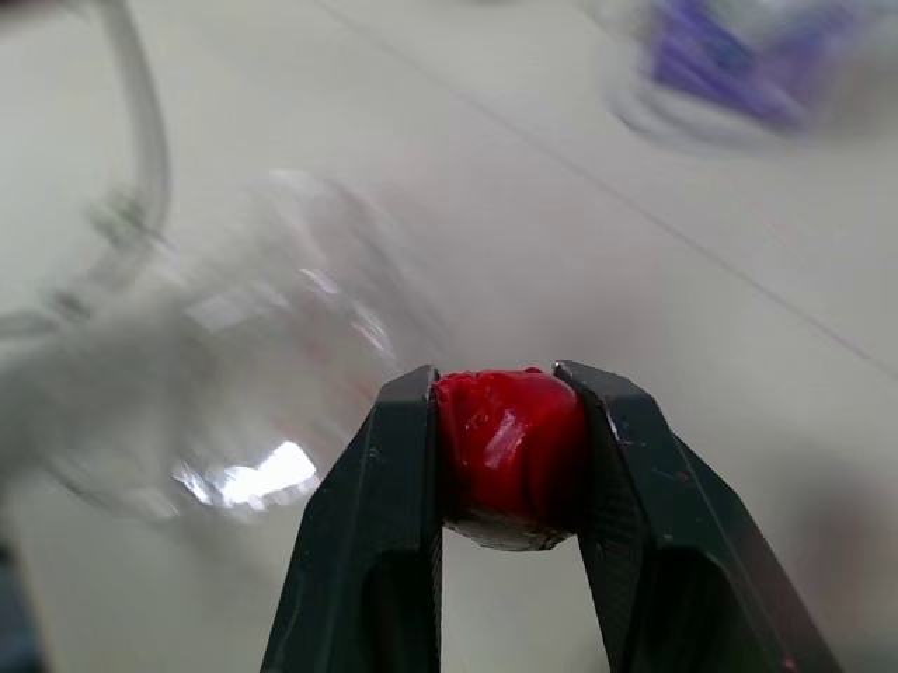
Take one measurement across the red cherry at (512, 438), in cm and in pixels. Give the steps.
Actual size ≈ 2.7 cm
Endpoints: (509, 370), (518, 549)
Size in pixels = √((518 − 509)² + (549 − 370)²) = 179 px
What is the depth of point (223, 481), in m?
0.272
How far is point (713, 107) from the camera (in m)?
0.386
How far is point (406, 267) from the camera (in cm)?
32.8
